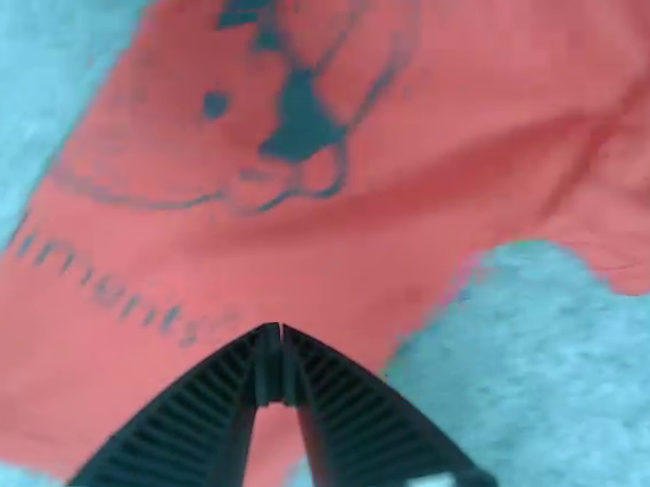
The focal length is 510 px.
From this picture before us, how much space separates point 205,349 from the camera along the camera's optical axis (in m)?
0.203

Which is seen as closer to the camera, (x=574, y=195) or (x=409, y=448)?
(x=409, y=448)

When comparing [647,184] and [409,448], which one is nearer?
[409,448]

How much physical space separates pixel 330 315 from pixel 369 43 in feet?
0.322

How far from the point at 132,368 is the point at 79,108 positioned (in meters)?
0.102

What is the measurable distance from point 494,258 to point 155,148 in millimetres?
129

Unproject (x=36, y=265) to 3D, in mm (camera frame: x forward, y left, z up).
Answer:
(194, 110, -8)

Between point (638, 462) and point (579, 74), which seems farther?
point (638, 462)

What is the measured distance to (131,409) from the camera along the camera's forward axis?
0.694 ft

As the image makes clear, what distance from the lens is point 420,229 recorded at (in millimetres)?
188

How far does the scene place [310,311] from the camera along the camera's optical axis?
0.648 ft

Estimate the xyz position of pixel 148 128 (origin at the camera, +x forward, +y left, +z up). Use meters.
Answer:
(0.178, 0.061, 0.040)

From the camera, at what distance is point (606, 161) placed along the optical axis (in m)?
0.181

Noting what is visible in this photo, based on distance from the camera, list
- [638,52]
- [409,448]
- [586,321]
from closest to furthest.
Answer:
[409,448] < [638,52] < [586,321]

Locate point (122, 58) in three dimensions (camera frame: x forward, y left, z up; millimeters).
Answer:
(173, 68, 62)

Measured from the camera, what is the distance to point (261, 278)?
0.194 m

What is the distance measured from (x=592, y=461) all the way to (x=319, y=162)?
0.167 meters

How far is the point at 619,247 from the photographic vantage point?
18.9 centimetres

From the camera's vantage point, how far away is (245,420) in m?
0.107

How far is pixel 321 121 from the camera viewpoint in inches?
6.95

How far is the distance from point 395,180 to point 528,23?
2.54 inches

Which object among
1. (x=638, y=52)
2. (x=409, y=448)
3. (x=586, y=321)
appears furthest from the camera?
(x=586, y=321)

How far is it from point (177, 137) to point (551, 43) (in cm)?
12.8
